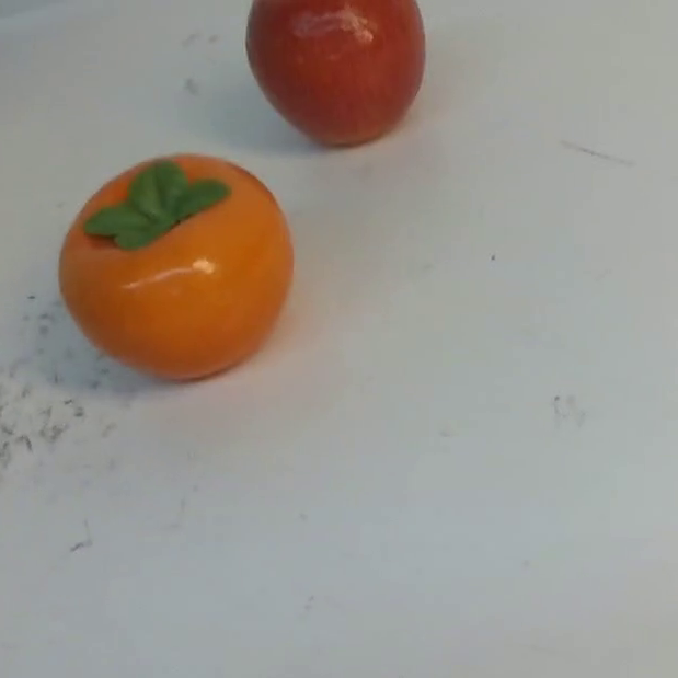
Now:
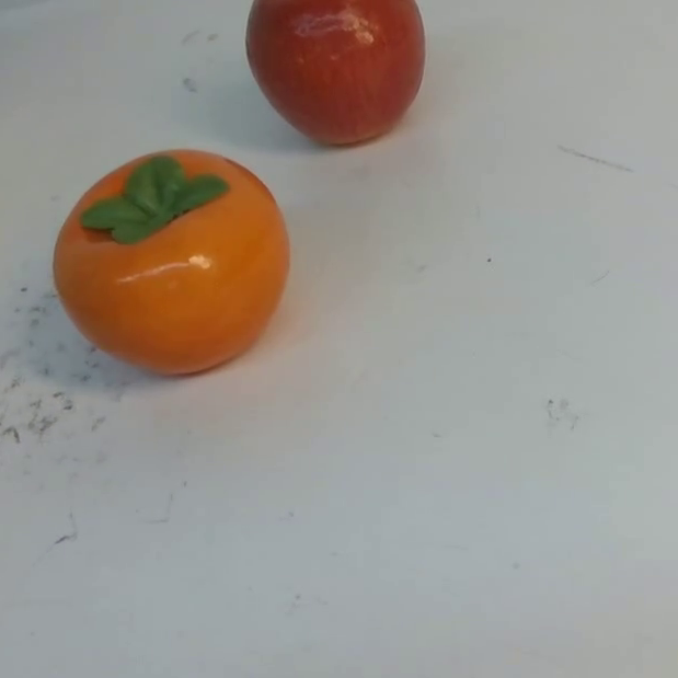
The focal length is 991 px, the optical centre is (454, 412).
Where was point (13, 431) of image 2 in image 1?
[25, 439]
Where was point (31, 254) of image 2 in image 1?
[38, 262]
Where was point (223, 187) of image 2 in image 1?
[225, 192]
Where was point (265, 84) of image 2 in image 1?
[266, 86]
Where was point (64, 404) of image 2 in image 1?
[74, 411]
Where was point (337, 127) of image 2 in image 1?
[339, 127]
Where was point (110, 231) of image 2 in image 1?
[113, 238]
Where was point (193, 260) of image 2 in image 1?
[197, 265]
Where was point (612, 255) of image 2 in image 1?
[616, 250]
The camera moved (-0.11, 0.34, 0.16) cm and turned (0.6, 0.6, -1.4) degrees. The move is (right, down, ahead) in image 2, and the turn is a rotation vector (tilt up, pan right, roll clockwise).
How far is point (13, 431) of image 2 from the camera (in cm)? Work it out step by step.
Match in image 1: (25, 439)
Lens distortion: small
Corrected for the turn = (25, 439) rotated by (-0.6, -0.6, 1.4) degrees = (12, 439)
Disparity in y = 439 - 431 = 8 px, too small to triangulate
Estimated depth ≈ 36.5 cm
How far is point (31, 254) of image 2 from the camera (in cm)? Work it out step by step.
Match in image 1: (38, 262)
Lens distortion: small
Corrected for the turn = (38, 262) rotated by (-0.6, -0.6, 1.4) degrees = (30, 262)
Disparity in y = 262 - 254 = 8 px, too small to triangulate
Estimated depth ≈ 45.1 cm
